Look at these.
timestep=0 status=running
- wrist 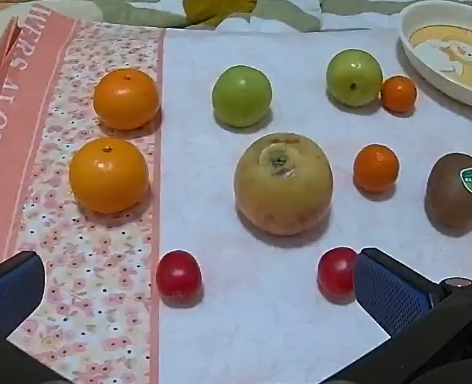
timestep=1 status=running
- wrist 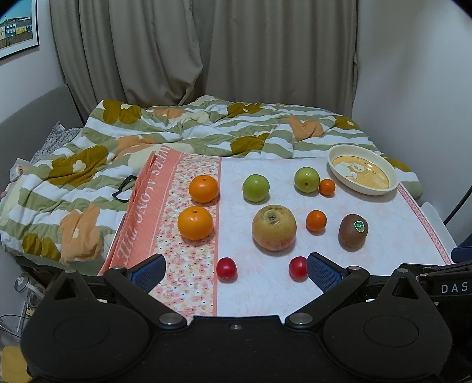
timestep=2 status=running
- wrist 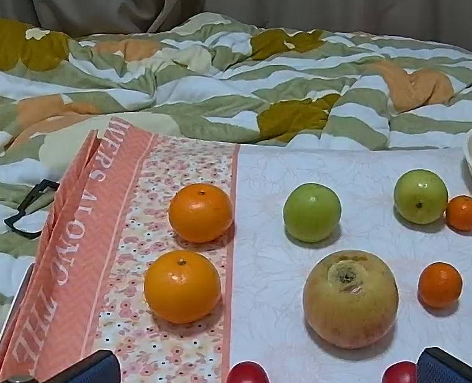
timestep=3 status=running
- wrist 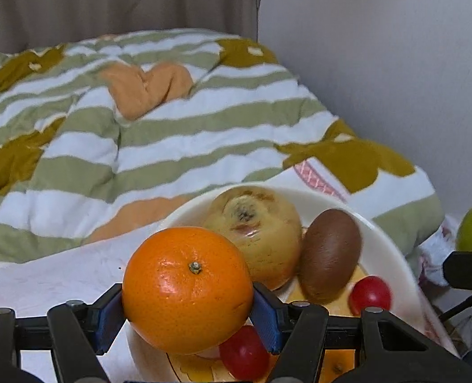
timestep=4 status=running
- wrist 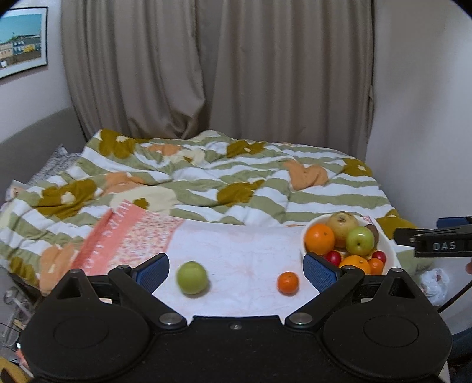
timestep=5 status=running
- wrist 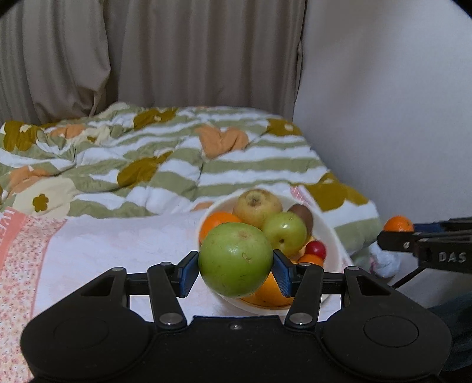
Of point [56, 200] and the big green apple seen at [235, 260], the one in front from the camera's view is the big green apple seen at [235, 260].
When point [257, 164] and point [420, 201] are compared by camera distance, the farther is point [257, 164].
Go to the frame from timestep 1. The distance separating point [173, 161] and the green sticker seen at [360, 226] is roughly 0.466 metres.
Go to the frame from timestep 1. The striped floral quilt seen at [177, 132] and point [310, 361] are 1.127 metres apart.
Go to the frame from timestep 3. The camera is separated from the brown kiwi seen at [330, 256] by 0.209 metres.
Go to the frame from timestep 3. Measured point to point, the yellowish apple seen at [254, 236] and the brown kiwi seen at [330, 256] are 0.056 metres apart.
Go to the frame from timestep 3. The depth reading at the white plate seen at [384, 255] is 0.239 metres.
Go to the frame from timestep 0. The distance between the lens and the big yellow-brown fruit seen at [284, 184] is 0.320 metres.
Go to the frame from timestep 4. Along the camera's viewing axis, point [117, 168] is 0.987 metres out.
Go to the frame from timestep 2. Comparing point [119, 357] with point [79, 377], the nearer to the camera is point [79, 377].
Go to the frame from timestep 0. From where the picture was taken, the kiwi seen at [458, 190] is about 0.342 metres away.
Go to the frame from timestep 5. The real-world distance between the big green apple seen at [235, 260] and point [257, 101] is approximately 1.444 metres.
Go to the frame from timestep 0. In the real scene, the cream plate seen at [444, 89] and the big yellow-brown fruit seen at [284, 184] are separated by 0.245 metres, point to point.
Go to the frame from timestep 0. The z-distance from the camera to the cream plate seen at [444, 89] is 0.453 metres.
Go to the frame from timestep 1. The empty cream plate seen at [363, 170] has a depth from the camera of 0.509 metres.
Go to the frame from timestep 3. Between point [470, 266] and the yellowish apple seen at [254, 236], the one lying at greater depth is the yellowish apple seen at [254, 236].
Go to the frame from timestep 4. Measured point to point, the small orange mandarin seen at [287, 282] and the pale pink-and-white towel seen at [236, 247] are 0.132 metres apart.
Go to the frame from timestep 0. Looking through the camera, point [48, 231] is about 0.346 metres away.
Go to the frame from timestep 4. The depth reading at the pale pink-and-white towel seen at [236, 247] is 0.423 metres.
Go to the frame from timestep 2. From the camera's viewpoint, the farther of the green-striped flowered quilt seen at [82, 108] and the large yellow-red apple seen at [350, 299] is the green-striped flowered quilt.
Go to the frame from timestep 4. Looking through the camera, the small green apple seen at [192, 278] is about 0.322 metres away.
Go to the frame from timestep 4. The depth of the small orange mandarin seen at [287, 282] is 0.327 metres.
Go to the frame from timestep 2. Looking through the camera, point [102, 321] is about 0.360 metres away.
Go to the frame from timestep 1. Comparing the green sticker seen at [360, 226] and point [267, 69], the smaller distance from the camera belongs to the green sticker seen at [360, 226].
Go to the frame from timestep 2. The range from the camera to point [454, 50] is 1.322 metres.
